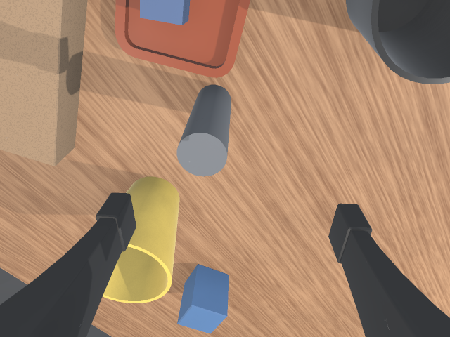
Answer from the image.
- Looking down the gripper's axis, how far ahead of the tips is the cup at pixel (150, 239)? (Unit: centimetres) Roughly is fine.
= 6
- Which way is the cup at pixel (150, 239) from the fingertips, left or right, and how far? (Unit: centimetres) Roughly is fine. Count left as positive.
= 6
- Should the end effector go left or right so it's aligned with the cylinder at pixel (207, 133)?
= left
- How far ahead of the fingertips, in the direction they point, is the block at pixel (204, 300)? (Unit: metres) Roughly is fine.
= 0.10
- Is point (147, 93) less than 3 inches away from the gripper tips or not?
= No
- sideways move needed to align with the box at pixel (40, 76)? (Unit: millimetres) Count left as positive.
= 136
